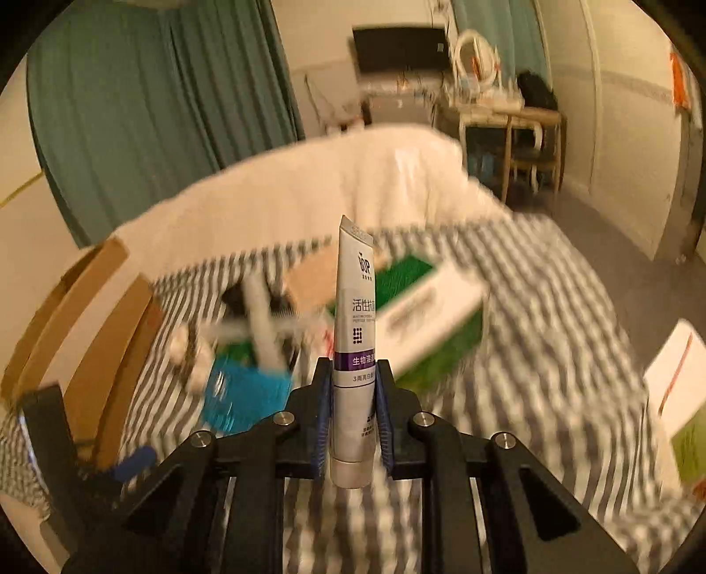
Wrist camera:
Could you tell me the width of the white toothpaste tube, in inches?

approximately 0.6 inches

What's the depth of the white toothpaste tube in this frame, in inches?

approximately 3.9 inches

